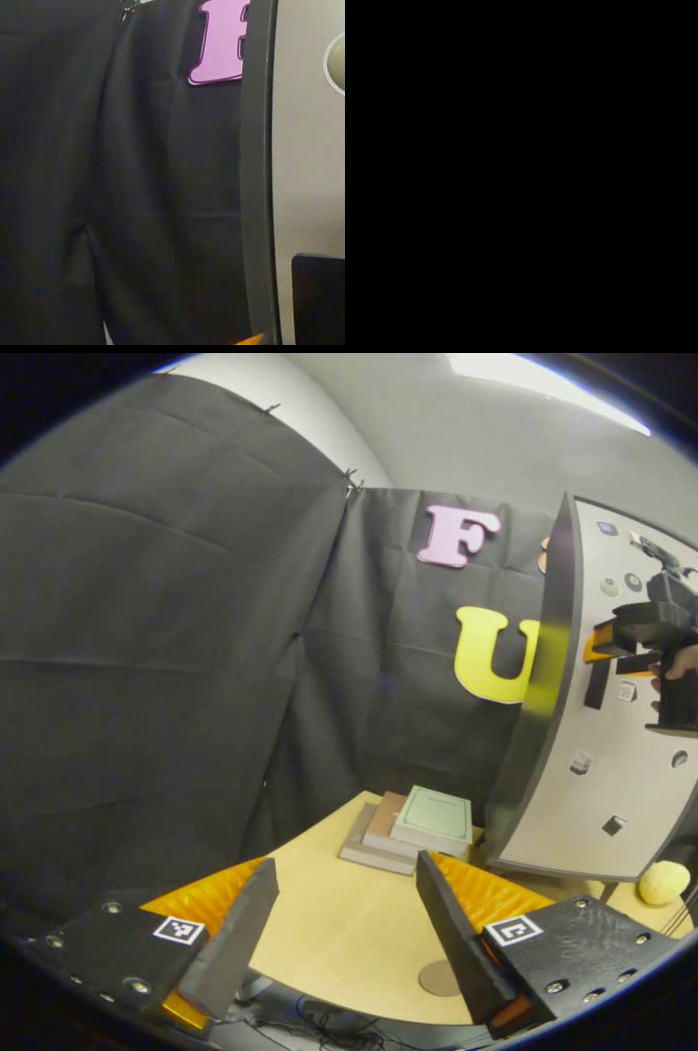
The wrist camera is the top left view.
(1) Tell me how far into the scene the point at (215, 50) sits, measured from the camera. Answer in a sentence.
Solution: The estimated depth of the point at (215, 50) from the camera is 91.2 cm.
(2) How far does the point at (184, 118) lie from the point of view of this shot? Answer in a sentence.
Solution: The point at (184, 118) lies at roughly 95.7 cm from the camera.
(3) depth from camera for the point at (146, 256)
Answer in a sentence.
Solution: In this image, the depth of the point at (146, 256) is roughly 93.6 cm.
(4) What's the z-distance of the point at (272, 148) from the camera? Answer in a sentence.
Solution: Looking through the camera, the point at (272, 148) is about 15.5 cm away.
(5) From this vantage point, how far off is the point at (174, 254)? Answer in a sentence.
Solution: The point at (174, 254) sits 89.1 cm from the camera.
(6) Find the distance between the point at (272, 148) and the point at (184, 118). Answer in a sentence.
Solution: The estimated distance from the point at (184, 118) to the point at (272, 148) is 82.1 cm.
(7) What's the depth of the point at (293, 23) in this frame? Answer in a sentence.
Solution: Measured from the camera, the point at (293, 23) is 15.3 cm away.
